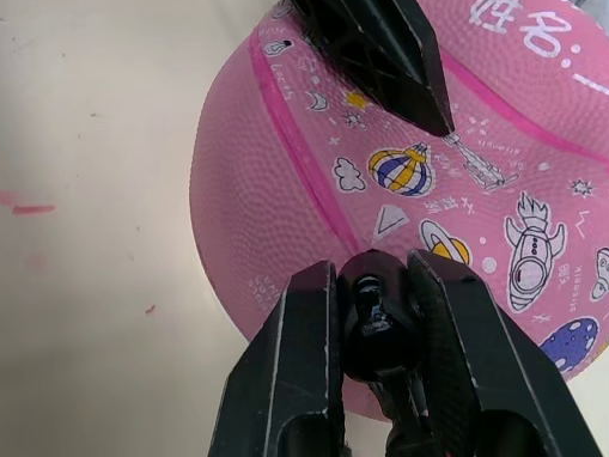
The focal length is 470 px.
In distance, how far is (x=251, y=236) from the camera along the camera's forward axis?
0.123m

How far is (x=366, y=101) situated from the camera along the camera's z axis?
13.0 cm

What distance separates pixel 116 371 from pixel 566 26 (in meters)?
0.201

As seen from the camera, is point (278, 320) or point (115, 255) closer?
point (278, 320)

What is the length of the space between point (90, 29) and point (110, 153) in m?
0.076

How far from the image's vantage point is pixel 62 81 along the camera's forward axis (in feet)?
0.760

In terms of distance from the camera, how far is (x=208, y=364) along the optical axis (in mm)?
208

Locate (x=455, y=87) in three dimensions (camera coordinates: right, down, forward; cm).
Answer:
(4.4, -4.1, 13.4)

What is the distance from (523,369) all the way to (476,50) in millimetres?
105

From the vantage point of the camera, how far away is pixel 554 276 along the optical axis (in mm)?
117

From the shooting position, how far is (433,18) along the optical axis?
13.7 centimetres

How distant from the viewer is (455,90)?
0.439 ft

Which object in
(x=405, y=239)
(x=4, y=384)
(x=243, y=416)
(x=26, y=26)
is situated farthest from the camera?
(x=26, y=26)

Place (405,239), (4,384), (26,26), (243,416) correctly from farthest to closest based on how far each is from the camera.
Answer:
(26,26), (4,384), (405,239), (243,416)

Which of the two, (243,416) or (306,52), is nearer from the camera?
(243,416)

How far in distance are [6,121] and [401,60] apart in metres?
0.181

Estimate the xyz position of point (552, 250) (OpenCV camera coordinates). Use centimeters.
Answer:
(6.5, 0.6, 11.8)

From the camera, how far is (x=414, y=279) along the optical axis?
0.094 m

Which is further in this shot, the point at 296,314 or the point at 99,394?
the point at 99,394

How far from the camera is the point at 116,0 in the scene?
268 mm

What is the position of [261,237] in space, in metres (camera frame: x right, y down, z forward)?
(-0.011, 0.003, 0.122)

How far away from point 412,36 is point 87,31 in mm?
203
